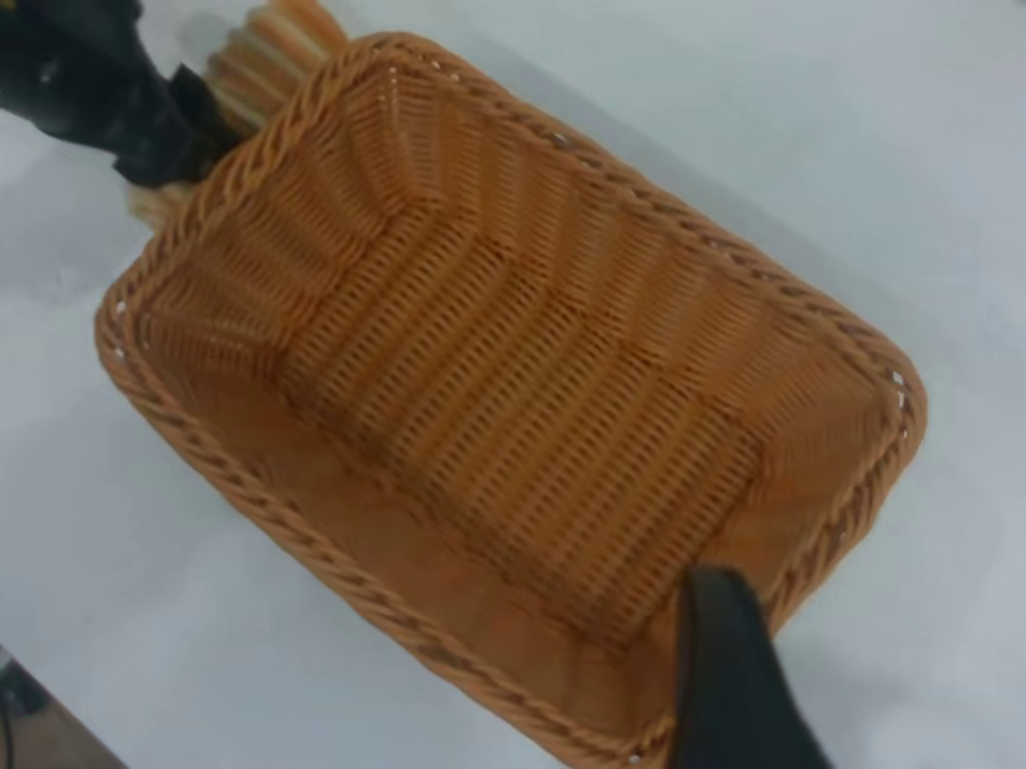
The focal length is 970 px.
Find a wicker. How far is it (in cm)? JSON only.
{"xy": [489, 377], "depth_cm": 46.3}
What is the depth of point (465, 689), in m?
0.346
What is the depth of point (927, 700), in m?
0.416
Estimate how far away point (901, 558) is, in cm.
43.3
